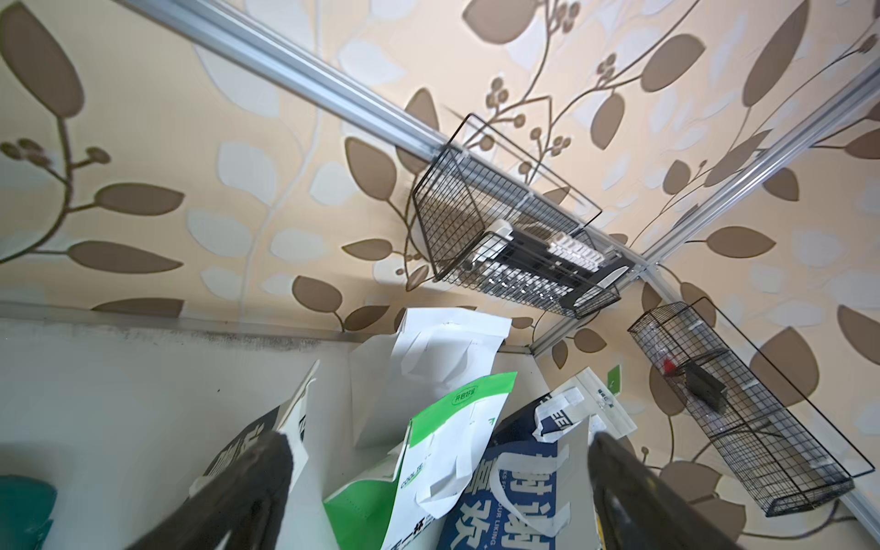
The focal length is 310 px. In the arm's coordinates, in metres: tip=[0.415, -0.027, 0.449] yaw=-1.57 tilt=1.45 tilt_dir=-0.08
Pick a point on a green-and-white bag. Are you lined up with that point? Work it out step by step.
Green-and-white bag: pixel (374, 507)
Spot straight below the gripper: below the picture
Offset right in the picture ≈ 0.126 m
Offset up in the picture ≈ 0.114 m
Picture right, in the arm's axes = (cos(yaw), sin(yaw)) = (cos(-1.57), sin(-1.57)) = (0.001, -1.000)
Picture up, in the arm's axes = (-sin(yaw), cos(yaw)) = (1.000, 0.001)
Move = offset right × picture right + offset up × picture up = 0.126 × (0.001, -1.000) + 0.114 × (1.000, 0.001) = (0.114, -0.126) m
Goal = tip + move = (0.415, -0.027) + (0.114, -0.126) = (0.529, -0.153) m
Distance to move = √(0.114² + (-0.126)²) = 0.170 m
Lined up (within 0.02 m)? 0.170 ≥ 0.02, so no
